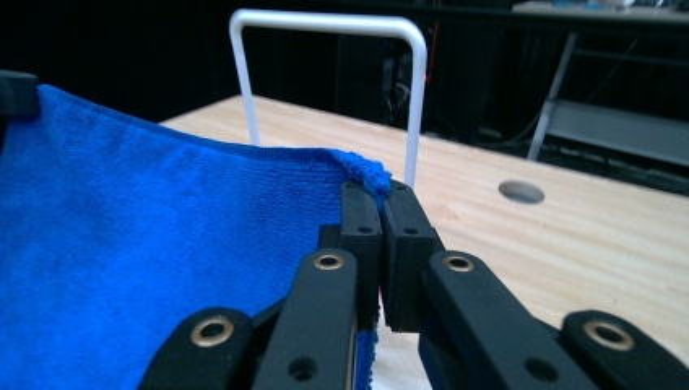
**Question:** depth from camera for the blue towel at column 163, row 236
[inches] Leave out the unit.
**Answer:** 7

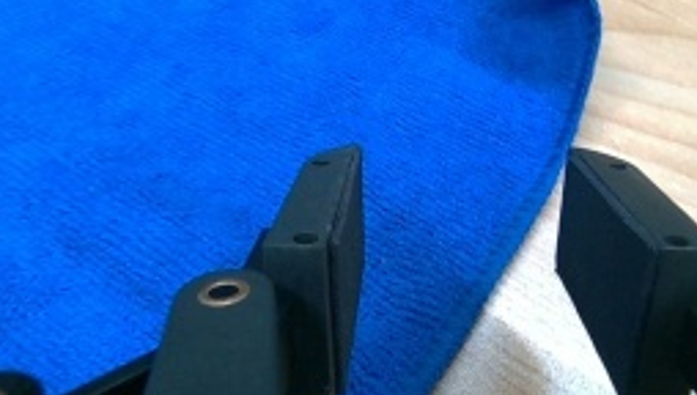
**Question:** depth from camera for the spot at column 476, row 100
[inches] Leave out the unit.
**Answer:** 6

